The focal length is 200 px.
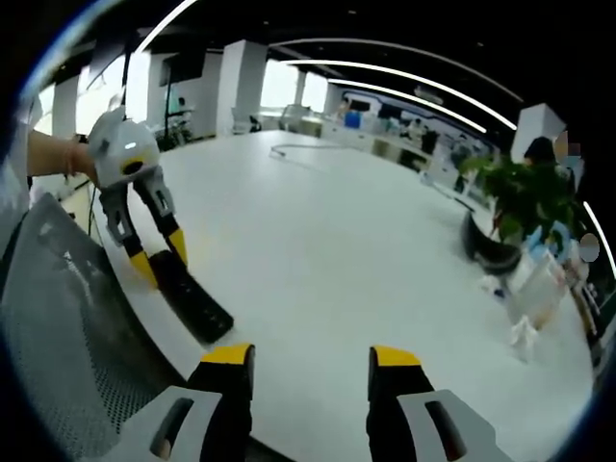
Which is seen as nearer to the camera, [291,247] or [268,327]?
[268,327]

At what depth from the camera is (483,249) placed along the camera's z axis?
0.341 metres

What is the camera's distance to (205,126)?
3.142 m

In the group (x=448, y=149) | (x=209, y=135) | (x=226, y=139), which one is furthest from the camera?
(x=209, y=135)

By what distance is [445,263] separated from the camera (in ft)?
1.073

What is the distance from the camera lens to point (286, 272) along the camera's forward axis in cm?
25.5

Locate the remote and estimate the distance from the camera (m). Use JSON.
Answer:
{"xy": [191, 300], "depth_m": 0.178}

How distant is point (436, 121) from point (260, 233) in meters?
5.275

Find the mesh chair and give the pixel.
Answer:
(58, 318)

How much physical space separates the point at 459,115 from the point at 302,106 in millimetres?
3794

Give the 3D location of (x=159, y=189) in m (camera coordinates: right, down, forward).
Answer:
(-0.180, -0.072, 0.191)

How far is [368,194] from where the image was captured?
0.503m

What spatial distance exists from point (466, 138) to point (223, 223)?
5417 mm

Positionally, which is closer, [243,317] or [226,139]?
[243,317]

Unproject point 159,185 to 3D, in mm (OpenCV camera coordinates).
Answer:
(-181, -77, 191)

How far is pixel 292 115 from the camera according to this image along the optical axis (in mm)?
2449

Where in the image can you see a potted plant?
[515, 207]

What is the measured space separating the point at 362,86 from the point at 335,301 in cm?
563.7

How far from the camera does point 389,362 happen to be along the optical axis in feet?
0.279

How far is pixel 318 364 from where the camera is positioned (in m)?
0.170
